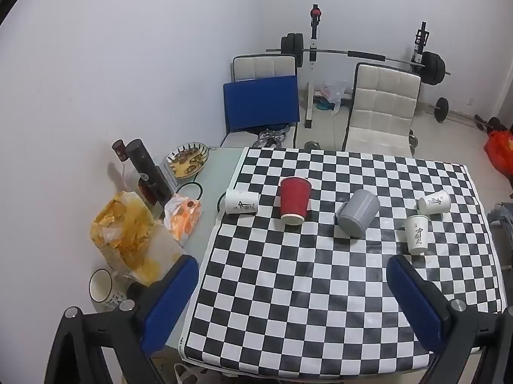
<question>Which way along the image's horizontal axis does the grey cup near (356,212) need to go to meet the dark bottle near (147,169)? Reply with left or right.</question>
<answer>left</answer>
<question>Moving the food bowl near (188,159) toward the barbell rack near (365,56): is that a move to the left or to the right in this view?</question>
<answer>right</answer>
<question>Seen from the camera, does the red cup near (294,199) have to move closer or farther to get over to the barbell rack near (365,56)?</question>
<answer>farther</answer>
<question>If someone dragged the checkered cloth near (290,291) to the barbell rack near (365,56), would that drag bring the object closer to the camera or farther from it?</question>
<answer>farther</answer>
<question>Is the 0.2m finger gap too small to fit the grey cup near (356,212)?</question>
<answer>nope</answer>
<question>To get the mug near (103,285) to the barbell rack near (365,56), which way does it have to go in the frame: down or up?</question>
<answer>up</answer>
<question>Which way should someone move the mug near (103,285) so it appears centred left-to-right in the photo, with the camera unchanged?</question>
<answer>right</answer>
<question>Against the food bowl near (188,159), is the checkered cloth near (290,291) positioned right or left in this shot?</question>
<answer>right</answer>
